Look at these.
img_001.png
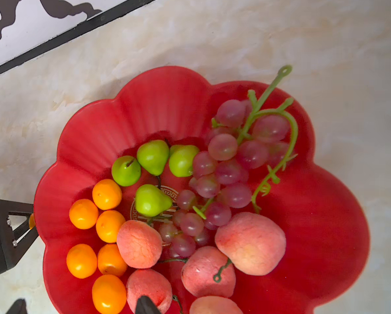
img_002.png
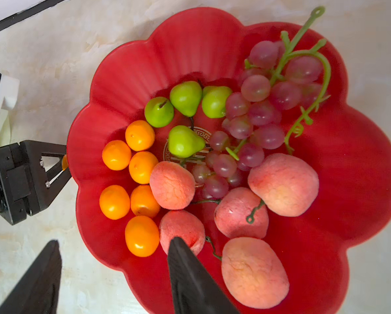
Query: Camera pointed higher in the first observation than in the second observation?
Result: yes
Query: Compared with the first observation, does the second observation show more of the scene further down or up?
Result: down
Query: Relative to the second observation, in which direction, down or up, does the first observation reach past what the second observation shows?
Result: up
